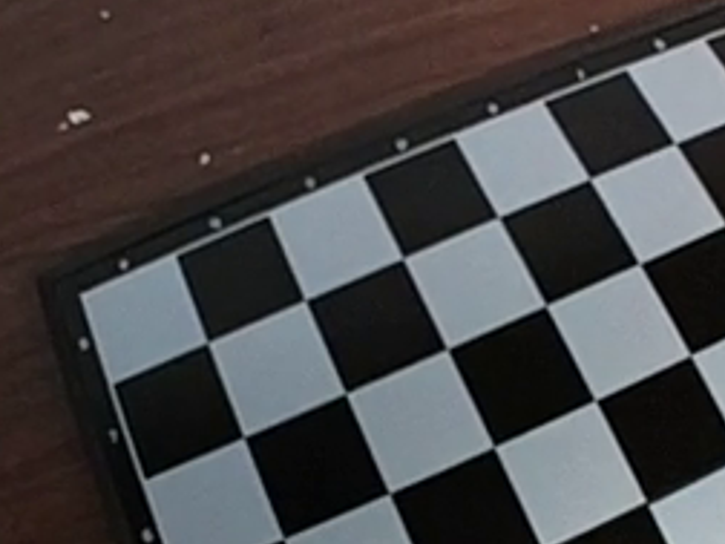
Q1. I'm wondering how far the board at 550,433 is from the corner square at 240,274. [millimetres]
A1. 104 millimeters

Q2. What's the grasp width for the corner square at 240,274 in millimetres?
A2. 30 millimeters

